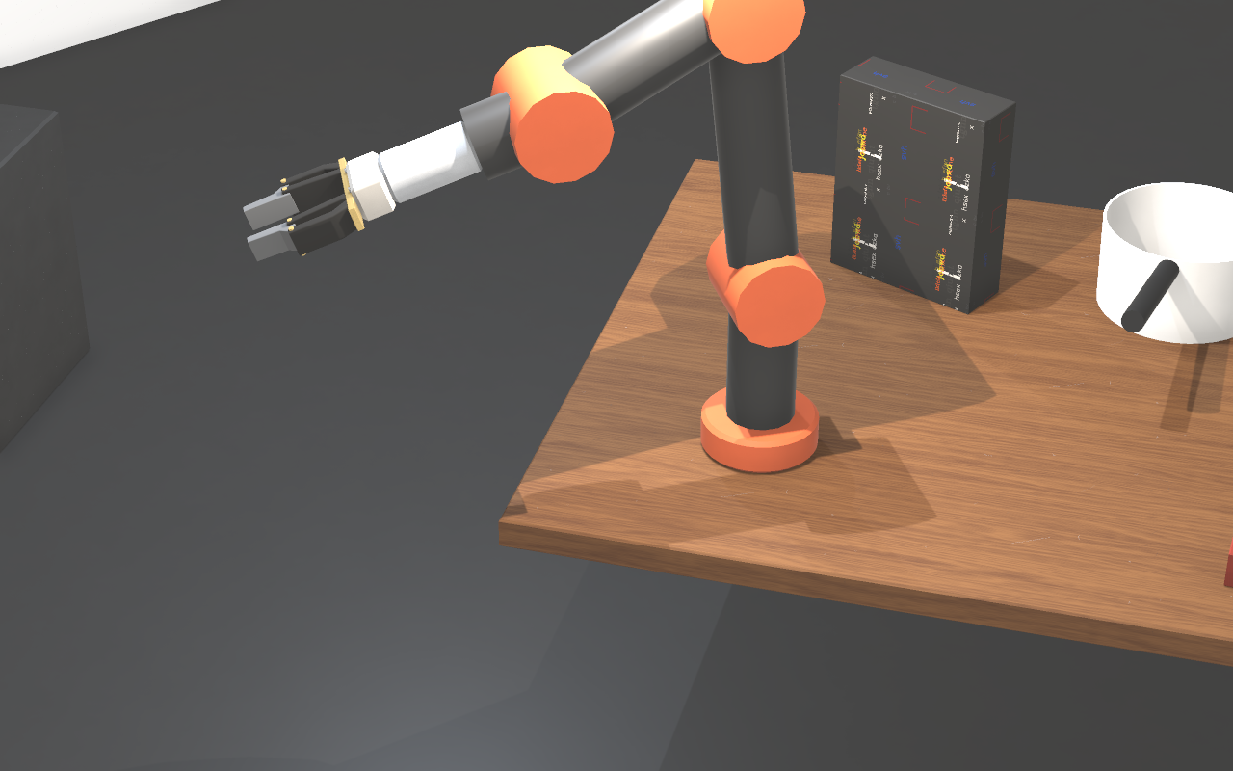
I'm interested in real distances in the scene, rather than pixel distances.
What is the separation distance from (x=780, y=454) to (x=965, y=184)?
0.38 meters

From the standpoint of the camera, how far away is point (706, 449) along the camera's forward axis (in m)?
2.34

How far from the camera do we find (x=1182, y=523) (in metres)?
2.25

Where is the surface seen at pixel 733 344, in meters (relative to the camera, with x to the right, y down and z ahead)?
(0.107, -0.038, 2.288)

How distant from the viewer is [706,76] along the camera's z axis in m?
4.49

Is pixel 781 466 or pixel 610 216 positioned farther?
pixel 610 216

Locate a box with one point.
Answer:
(921, 182)

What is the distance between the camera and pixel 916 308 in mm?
2572

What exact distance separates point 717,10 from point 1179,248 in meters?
0.79

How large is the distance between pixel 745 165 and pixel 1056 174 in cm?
210.4

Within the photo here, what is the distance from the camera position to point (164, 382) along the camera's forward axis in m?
3.63

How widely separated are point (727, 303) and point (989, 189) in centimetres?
39.4

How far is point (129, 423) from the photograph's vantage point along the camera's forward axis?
3.54 m

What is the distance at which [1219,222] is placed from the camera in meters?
2.60

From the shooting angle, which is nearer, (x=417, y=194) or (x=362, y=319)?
(x=417, y=194)

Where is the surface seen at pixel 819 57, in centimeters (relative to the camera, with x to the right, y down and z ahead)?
(37.1, -59.9, 455.8)

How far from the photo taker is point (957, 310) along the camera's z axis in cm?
256.8

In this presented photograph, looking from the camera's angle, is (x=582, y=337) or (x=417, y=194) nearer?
(x=417, y=194)
